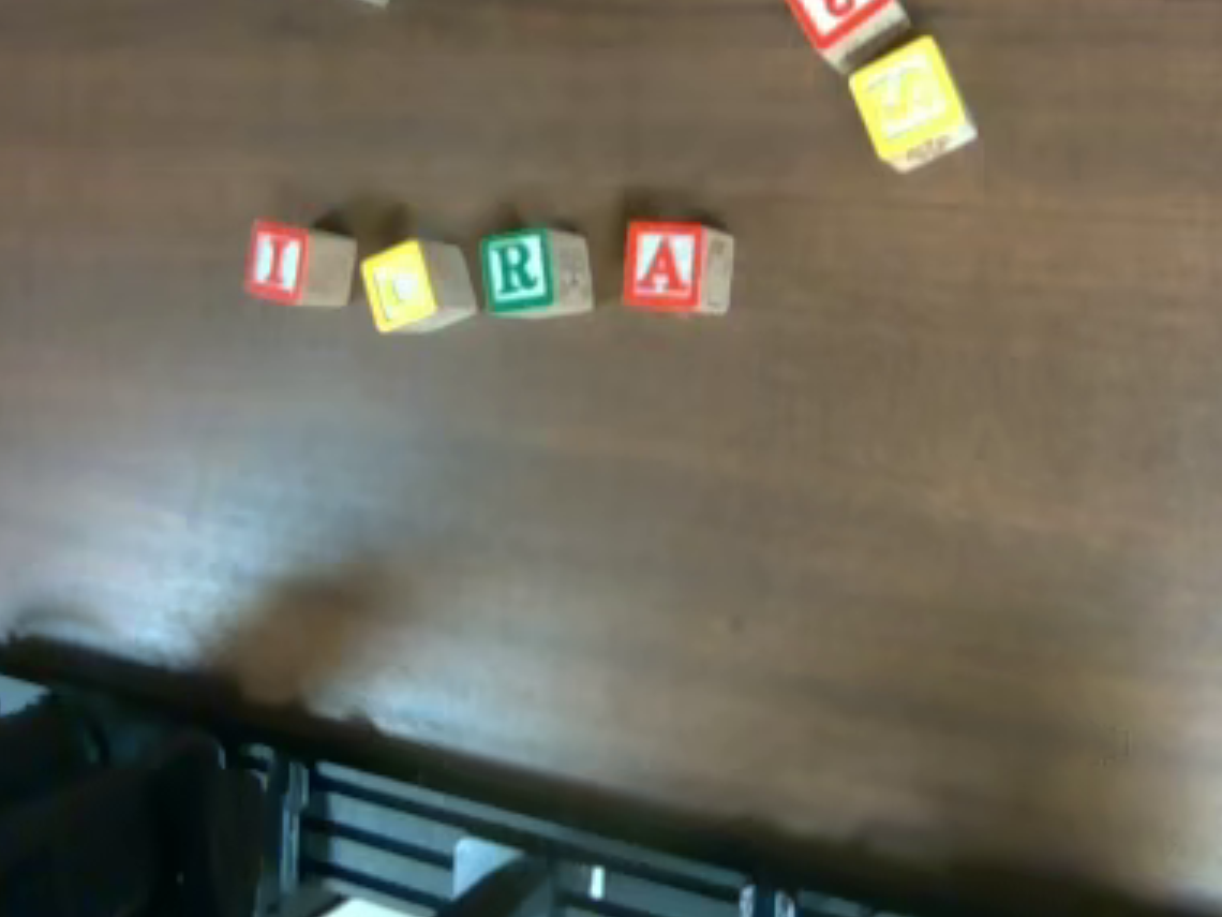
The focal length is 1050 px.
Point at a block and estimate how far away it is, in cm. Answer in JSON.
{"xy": [905, 94], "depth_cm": 34.4}
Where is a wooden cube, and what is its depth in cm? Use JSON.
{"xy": [419, 287], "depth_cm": 41.5}
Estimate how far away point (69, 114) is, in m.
0.517
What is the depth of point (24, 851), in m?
0.068
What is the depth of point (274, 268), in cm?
44.0
